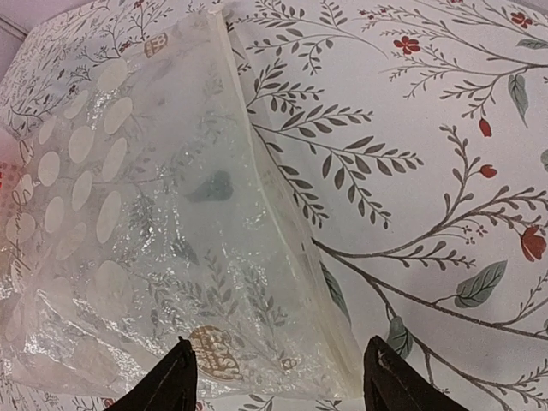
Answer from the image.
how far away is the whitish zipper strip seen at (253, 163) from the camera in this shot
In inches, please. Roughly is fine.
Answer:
6 inches
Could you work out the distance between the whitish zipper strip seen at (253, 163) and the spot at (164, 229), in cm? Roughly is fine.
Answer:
7 centimetres
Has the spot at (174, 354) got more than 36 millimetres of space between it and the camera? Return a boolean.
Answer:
true
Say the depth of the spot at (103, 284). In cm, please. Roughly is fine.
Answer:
18 centimetres
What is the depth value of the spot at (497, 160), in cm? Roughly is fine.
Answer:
11 centimetres
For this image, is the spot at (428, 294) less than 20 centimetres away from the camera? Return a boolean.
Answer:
true
